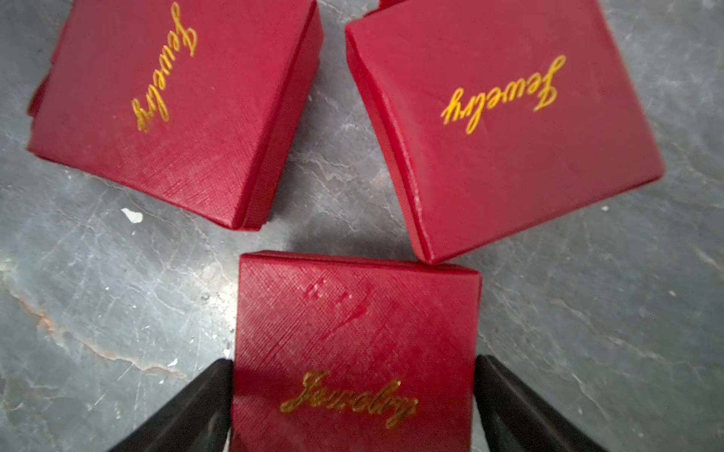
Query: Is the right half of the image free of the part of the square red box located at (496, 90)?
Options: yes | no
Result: no
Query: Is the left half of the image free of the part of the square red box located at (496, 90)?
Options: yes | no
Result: yes
